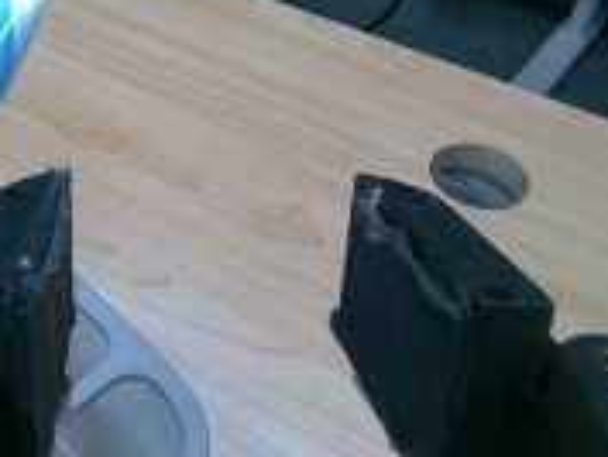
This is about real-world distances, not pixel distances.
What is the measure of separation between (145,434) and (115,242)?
0.586ft

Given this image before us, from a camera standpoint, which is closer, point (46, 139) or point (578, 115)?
point (46, 139)

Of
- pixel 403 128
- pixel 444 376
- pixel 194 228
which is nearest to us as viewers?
pixel 444 376

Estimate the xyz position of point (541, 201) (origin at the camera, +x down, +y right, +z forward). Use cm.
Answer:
(-1.4, 11.5, 40.5)

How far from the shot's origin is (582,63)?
5.325 ft

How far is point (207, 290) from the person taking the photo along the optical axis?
1.112 ft

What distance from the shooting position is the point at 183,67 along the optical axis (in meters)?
0.449

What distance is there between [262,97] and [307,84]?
1.18 inches

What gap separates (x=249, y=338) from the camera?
325 millimetres

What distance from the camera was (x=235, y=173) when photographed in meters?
0.392

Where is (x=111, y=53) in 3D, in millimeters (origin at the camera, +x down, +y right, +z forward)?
(-110, -119, 451)

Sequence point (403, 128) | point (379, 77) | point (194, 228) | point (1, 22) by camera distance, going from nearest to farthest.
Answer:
1. point (1, 22)
2. point (194, 228)
3. point (403, 128)
4. point (379, 77)

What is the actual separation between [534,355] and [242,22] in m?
0.439

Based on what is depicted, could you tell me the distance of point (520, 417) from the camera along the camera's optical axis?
78mm

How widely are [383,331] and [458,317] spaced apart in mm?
17

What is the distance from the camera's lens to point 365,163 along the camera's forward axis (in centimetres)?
40.9

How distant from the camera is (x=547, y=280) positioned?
369mm

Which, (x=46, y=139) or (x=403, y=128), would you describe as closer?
(x=46, y=139)

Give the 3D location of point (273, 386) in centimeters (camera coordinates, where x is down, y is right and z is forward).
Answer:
(6.5, -1.4, 31.2)

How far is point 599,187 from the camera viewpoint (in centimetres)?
41.6

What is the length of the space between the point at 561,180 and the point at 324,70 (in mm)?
144

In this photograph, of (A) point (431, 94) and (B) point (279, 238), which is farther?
(A) point (431, 94)

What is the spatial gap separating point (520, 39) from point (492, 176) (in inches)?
52.18
